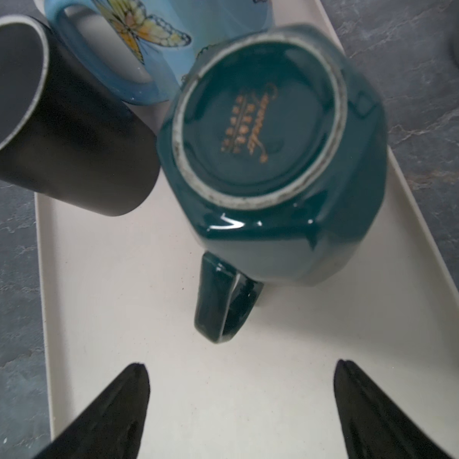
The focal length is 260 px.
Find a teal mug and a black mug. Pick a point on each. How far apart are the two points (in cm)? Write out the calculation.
Teal mug: pixel (272, 136), depth ≈ 6.4 cm
Black mug: pixel (30, 123), depth ≈ 12.0 cm
Offset in the image plane ≈ 10.9 cm
Depth offset = 12.0 - 6.4 = 5.6 cm
Total distance = √(offset in the image plane² + depth offset²) = √(10.9² + 5.6²) = 12.3 cm
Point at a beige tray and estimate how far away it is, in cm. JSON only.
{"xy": [242, 399], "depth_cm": 16.1}
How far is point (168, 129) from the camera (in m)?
0.075
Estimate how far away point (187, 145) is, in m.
0.071
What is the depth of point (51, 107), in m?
0.125
